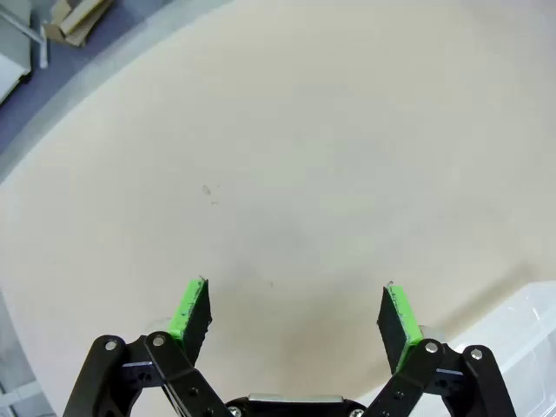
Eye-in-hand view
### Quick one: depth of the spot at [341, 131]?
23.9 centimetres

### Which is closer to the camera if you compare the spot at [39, 384] and the spot at [525, 261]?
the spot at [525, 261]

### Say the depth of the spot at [183, 26].
27.3 centimetres

### Would you say the spot at [135, 164] lies more than 20 centimetres from where the camera is? (yes/no)
yes

